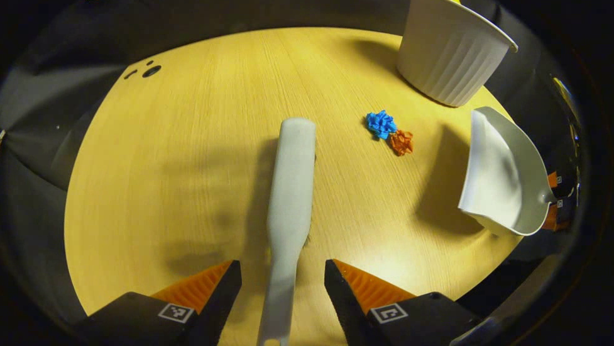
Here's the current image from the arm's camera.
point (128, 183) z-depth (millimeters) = 187
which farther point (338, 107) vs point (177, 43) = point (177, 43)
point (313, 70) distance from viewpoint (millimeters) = 304
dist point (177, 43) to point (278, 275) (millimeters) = 574
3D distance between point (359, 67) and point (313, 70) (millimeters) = 94
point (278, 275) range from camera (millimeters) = 113
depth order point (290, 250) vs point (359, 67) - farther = point (359, 67)
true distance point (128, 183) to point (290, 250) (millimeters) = 236
